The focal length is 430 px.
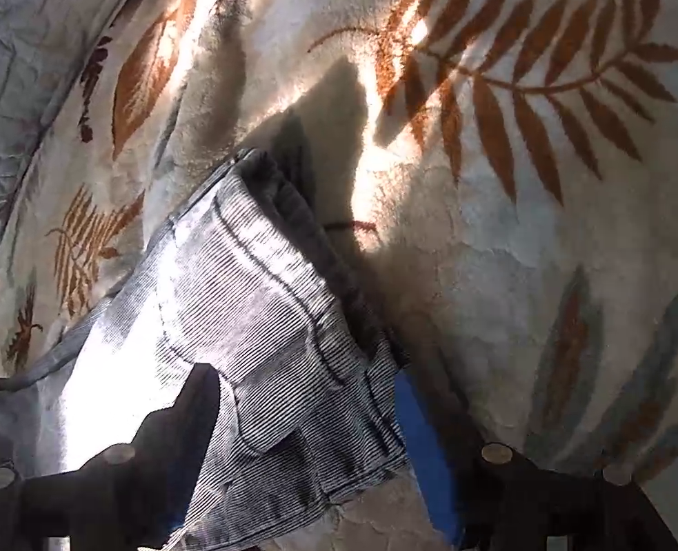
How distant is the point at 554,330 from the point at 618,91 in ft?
0.334

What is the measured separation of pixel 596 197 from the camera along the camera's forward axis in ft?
0.464

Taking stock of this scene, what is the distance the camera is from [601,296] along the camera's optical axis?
0.455 feet

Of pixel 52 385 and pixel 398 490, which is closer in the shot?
pixel 398 490

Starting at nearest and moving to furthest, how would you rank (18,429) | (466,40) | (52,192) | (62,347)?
(466,40) < (62,347) < (18,429) < (52,192)

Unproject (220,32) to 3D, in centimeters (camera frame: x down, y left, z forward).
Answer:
(-17.6, 8.3, 26.1)

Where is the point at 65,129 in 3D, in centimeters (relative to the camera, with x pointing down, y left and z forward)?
(-17.0, 31.8, 40.0)

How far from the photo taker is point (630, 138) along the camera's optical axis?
13.3cm

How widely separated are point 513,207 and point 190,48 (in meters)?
0.281

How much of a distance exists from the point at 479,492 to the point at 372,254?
0.124 metres

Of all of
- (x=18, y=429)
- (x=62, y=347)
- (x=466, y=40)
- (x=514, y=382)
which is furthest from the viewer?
(x=18, y=429)

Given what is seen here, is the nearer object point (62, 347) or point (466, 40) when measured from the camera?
point (466, 40)

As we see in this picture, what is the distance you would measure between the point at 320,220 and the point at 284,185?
0.025 m

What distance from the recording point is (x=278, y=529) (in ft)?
0.570

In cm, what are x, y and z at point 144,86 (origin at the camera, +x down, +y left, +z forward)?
(-17.3, 17.5, 33.0)

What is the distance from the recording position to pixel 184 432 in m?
0.084

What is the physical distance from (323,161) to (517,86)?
0.331ft

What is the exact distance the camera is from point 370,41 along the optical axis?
0.196 meters

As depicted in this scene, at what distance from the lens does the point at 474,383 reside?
6.19 inches

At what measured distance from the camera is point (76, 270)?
329mm

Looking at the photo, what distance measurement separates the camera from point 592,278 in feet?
0.462

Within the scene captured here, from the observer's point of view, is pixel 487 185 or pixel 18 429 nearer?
pixel 487 185

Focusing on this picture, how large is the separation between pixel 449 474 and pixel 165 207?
0.214 metres
